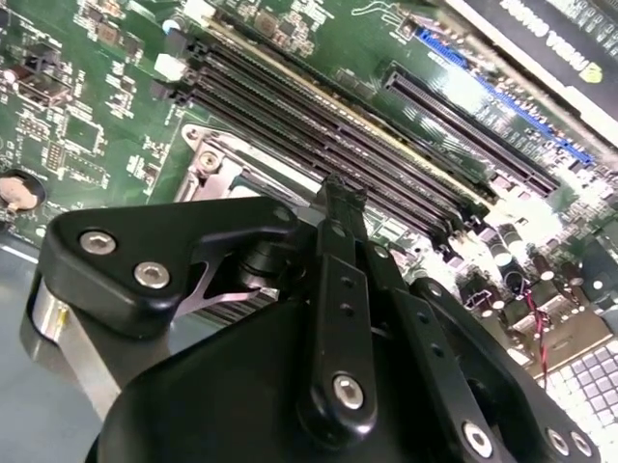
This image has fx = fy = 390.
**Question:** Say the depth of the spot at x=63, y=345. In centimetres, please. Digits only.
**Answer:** 7.4

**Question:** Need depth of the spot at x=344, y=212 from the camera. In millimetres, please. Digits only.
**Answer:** 138

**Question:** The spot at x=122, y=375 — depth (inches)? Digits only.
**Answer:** 2.5

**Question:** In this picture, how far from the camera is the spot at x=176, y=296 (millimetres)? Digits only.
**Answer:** 71

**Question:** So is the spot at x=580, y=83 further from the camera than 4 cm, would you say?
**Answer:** Yes

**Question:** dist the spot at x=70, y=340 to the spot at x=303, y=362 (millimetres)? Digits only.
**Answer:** 44

